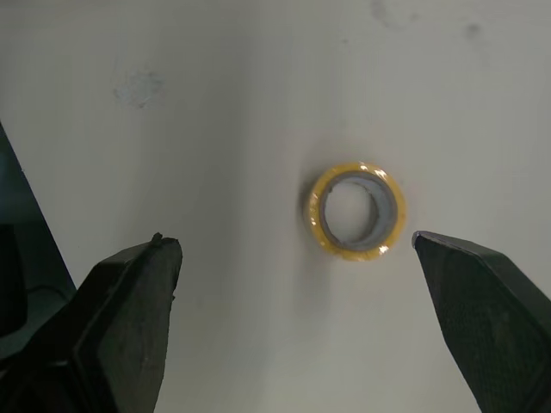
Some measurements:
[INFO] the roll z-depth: 6 in
